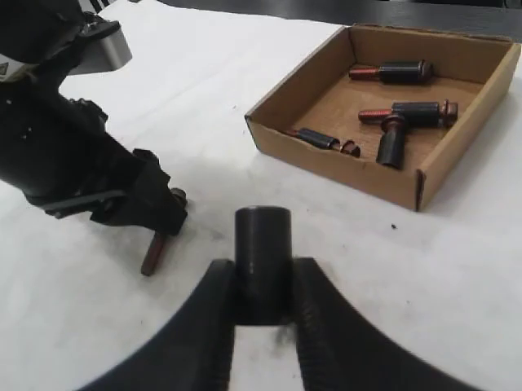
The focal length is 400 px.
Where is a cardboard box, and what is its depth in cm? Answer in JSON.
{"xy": [326, 159], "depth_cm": 29.3}
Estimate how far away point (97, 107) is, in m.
0.281
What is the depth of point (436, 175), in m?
0.260
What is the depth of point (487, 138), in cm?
29.6
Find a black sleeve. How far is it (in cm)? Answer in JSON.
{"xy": [263, 239], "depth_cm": 11.5}
